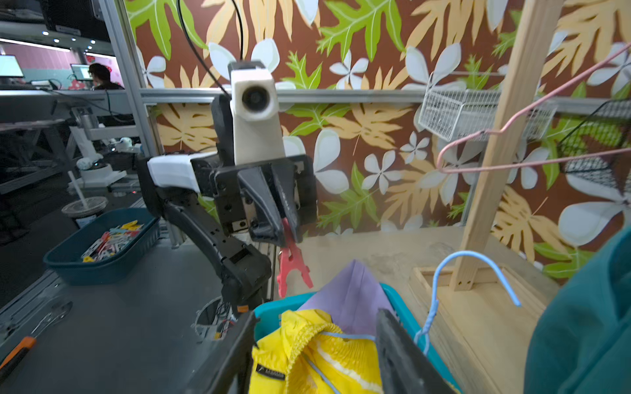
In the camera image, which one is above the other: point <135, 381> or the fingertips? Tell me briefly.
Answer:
In the camera image, the fingertips are above point <135, 381>.
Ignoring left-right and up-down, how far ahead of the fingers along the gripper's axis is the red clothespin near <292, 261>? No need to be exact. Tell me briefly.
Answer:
7 cm more.
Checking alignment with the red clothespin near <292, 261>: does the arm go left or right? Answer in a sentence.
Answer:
The answer is left.
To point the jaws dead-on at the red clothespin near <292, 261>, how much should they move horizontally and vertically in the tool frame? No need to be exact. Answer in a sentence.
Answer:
The gripper should go 2 cm left and 3 cm down.
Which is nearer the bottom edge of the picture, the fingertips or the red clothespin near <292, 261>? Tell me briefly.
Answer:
The fingertips are nearer the bottom of the picture than the red clothespin near <292, 261>.
